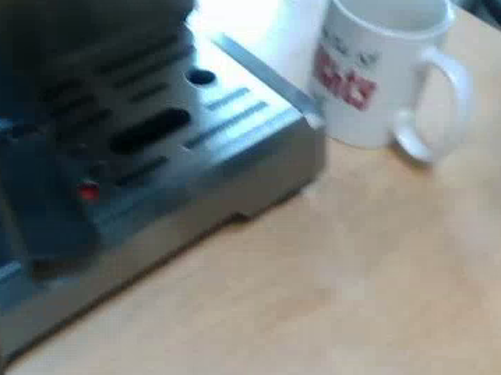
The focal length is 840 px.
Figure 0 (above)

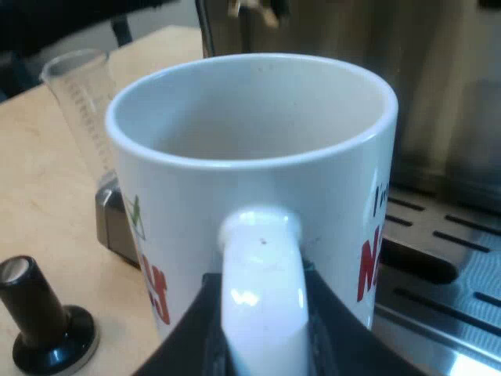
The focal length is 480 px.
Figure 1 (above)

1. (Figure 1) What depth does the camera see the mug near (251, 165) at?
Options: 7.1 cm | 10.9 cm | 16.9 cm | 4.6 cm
10.9 cm
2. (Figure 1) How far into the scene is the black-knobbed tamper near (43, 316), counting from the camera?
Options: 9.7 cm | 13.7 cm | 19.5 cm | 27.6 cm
27.6 cm
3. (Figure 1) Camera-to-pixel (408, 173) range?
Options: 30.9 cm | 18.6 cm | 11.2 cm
30.9 cm
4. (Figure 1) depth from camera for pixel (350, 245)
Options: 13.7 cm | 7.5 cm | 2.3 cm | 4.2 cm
13.7 cm
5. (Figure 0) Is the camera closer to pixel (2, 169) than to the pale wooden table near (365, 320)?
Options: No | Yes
Yes
